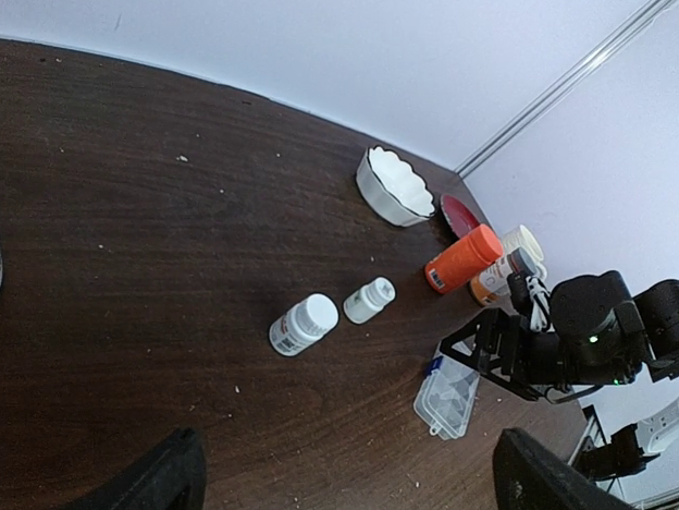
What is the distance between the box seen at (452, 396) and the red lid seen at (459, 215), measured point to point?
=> approximately 44.2 centimetres
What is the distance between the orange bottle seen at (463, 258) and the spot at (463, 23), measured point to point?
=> approximately 43.0 centimetres
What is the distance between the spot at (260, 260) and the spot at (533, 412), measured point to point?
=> approximately 49.0 centimetres
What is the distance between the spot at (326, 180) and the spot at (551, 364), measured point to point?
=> approximately 35.7 centimetres
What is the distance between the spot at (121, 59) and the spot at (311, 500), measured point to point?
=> approximately 52.5 centimetres
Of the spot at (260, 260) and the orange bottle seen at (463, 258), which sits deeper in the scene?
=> the orange bottle seen at (463, 258)
